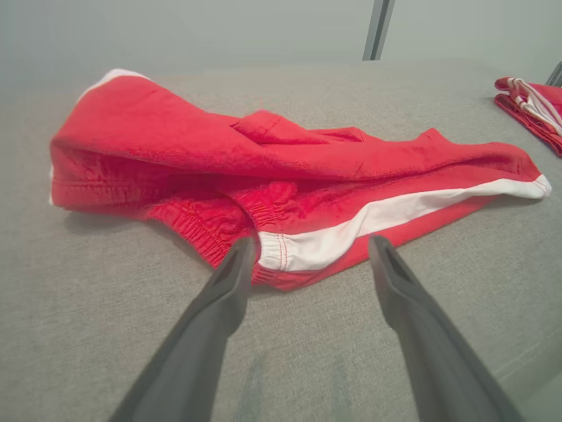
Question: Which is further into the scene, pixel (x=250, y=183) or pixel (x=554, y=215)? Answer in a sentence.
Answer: Pixel (x=554, y=215) is the more distant one.

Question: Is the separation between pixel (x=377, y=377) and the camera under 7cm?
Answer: no

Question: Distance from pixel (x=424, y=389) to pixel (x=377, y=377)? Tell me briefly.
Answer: Straight line: 13.2cm.

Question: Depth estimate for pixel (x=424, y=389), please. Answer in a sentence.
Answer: It's roughly 5.6cm from the lens.

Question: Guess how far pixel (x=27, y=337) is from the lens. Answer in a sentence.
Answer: The depth is 16.9cm.

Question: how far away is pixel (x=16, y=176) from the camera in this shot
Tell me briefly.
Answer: Roughly 25.3cm.

